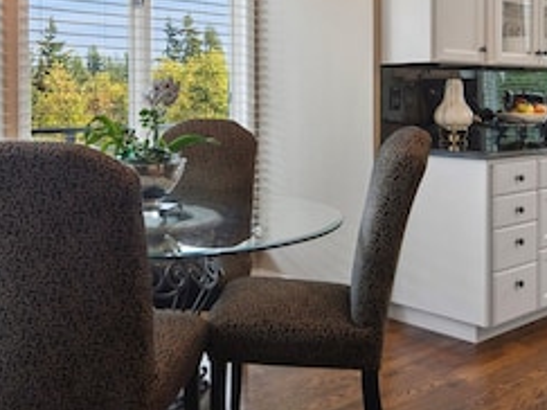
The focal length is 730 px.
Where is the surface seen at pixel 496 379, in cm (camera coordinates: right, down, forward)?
(91, 71, 312)

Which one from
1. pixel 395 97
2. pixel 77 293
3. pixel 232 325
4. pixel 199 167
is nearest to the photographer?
pixel 77 293

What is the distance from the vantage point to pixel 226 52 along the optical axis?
415cm

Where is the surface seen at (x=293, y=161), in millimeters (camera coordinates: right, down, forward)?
(111, -260, 4172)

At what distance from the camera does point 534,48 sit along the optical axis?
413cm

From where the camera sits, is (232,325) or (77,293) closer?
(77,293)

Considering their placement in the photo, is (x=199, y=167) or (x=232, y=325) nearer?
(x=232, y=325)

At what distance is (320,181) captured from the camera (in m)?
4.04

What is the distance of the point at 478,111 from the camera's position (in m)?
4.21

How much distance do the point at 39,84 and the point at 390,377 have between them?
2063mm

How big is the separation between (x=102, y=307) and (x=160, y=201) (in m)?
1.02

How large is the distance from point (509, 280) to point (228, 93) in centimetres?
181

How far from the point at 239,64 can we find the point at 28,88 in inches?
52.0

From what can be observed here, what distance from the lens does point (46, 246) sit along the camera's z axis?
1615 mm

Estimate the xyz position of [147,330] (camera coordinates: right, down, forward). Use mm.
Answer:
(-291, 281, 1699)

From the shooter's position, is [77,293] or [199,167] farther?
[199,167]

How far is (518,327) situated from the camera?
150 inches

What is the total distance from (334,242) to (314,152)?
1.66ft

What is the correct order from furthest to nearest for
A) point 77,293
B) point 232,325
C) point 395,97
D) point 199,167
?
1. point 395,97
2. point 199,167
3. point 232,325
4. point 77,293

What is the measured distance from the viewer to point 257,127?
4.31m

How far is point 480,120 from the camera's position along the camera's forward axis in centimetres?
415

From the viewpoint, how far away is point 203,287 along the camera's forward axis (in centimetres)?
263

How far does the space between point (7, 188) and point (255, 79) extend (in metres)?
2.82
